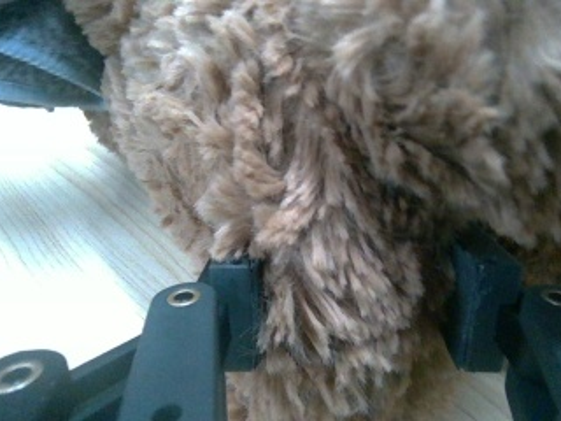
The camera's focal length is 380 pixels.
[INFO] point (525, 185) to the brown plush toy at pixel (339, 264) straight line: 1.5 inches
